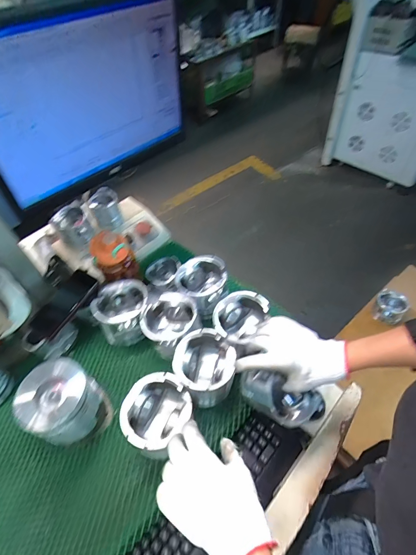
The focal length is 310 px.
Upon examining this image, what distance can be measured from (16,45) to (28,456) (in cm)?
66.0

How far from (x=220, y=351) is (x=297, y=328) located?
163mm

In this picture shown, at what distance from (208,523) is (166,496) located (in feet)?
0.19

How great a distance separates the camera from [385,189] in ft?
7.68

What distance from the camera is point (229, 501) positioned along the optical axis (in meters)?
0.36

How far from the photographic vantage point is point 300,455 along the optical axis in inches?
24.14

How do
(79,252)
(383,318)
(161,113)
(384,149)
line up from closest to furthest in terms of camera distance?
(161,113) → (79,252) → (383,318) → (384,149)

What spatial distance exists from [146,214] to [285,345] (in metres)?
0.56

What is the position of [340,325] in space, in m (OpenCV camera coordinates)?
(1.042, 0.379, 2.467)

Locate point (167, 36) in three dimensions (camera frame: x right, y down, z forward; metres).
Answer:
(-0.077, -0.461, 0.600)

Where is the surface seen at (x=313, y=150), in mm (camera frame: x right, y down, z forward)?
(874, -1052, 2595)

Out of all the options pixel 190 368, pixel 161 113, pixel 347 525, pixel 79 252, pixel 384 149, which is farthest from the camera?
pixel 384 149

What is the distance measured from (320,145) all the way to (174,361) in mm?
2550

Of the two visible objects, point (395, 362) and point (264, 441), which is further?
point (264, 441)

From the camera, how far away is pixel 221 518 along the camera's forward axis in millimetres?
347

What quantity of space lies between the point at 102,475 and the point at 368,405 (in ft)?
3.06

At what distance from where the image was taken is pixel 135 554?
1.712 ft

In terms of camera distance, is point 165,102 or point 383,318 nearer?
point 165,102

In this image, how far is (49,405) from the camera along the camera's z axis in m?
0.51

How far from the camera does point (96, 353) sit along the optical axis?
26.41 inches

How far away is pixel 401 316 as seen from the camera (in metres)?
1.28

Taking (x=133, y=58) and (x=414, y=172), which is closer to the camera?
(x=133, y=58)

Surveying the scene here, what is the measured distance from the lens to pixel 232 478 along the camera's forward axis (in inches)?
14.57
